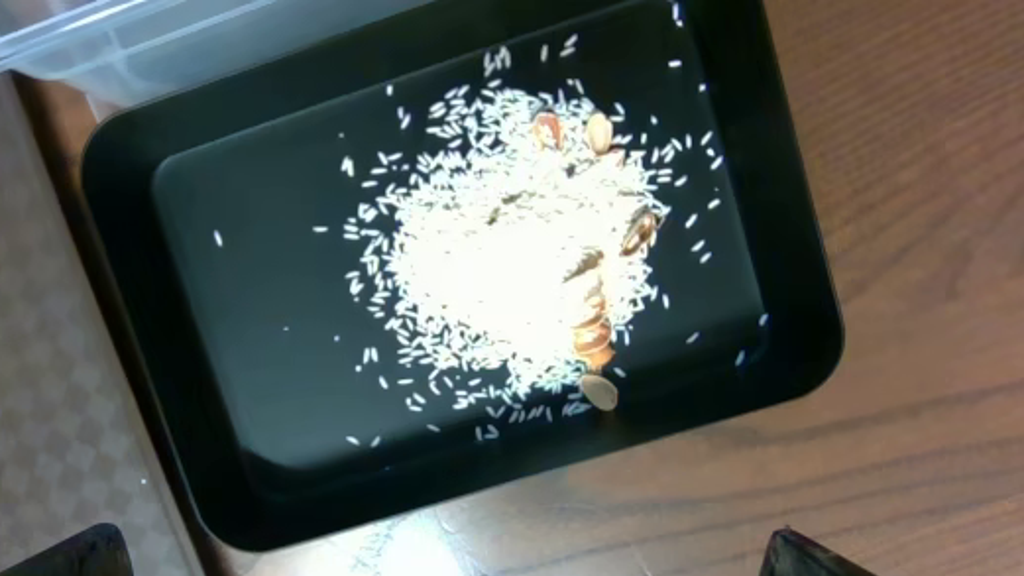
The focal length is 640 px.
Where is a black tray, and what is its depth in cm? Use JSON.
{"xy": [217, 160], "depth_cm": 28.8}
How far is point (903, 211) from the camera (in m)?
0.281
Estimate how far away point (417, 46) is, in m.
0.267
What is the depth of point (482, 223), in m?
0.285
